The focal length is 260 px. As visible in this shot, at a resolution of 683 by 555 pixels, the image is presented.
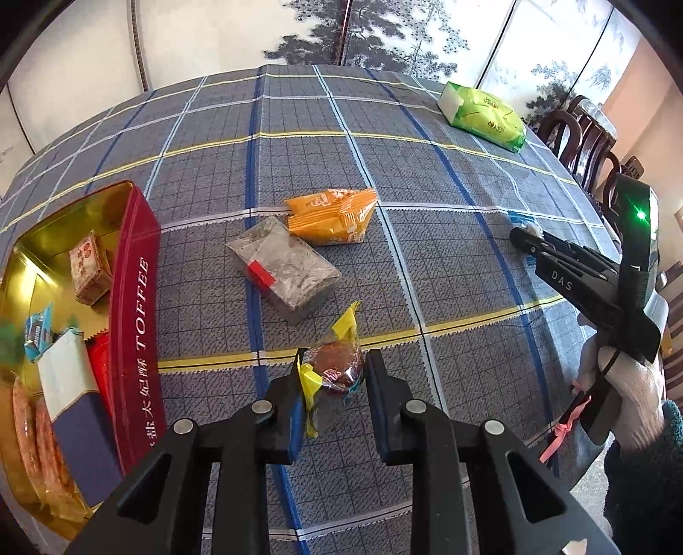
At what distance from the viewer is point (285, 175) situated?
207 mm

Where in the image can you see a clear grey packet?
[284, 267]

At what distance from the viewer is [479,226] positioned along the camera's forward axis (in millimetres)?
218

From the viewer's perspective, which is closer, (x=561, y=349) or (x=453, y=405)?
(x=453, y=405)

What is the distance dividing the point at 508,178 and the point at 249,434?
0.376 metres

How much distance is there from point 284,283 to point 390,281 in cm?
7.6

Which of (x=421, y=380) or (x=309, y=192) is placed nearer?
(x=421, y=380)

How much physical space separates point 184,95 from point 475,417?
1.761ft

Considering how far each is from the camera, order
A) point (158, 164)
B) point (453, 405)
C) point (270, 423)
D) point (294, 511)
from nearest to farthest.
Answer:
1. point (270, 423)
2. point (294, 511)
3. point (453, 405)
4. point (158, 164)

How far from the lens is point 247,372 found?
0.139 metres

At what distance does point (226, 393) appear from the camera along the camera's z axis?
5.16 inches

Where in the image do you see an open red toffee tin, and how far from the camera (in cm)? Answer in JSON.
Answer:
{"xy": [135, 308], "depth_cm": 11.5}

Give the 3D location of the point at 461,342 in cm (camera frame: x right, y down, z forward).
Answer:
(8.4, 3.6, 16.5)

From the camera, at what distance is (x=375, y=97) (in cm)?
31.0

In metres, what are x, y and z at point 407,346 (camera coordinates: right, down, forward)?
(0.042, 0.036, 0.159)

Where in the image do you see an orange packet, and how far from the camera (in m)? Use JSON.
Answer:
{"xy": [333, 218], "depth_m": 0.156}

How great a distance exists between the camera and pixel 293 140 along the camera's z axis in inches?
9.19

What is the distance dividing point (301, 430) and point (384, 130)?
308mm

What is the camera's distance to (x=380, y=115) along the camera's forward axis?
285 mm

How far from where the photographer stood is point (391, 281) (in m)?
0.177
